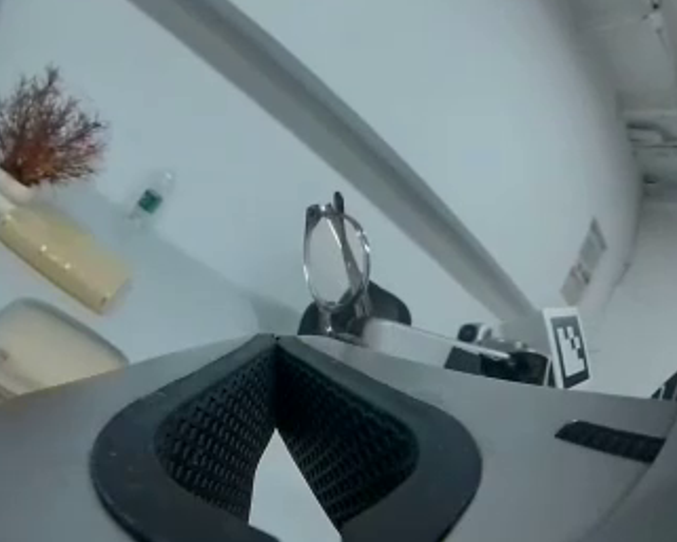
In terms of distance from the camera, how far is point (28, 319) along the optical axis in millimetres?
261

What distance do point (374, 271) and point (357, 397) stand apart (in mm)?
1291

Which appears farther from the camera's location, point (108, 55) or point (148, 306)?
point (108, 55)

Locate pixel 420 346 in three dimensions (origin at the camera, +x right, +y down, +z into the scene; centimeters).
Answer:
(5.0, 4.7, 20.2)

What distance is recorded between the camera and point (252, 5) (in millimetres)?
679

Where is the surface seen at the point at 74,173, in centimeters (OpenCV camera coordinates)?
(-45.2, -14.6, 41.4)

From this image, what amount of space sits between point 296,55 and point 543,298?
6.046 ft

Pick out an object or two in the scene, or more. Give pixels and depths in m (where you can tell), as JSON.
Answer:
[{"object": "case", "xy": [36, 353], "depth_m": 0.256}, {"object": "glasses", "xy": [338, 262]}]

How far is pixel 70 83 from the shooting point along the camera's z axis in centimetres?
63.5

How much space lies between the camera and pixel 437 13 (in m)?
0.946

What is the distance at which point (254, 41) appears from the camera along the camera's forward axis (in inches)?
31.67

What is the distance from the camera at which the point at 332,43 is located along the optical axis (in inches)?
32.43

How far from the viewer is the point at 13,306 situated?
0.249 metres

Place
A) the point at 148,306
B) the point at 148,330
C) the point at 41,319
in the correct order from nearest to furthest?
the point at 41,319 → the point at 148,330 → the point at 148,306

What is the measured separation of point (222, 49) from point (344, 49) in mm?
403

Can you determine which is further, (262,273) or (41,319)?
(262,273)

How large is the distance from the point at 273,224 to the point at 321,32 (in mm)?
667

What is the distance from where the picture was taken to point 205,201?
3.180 feet
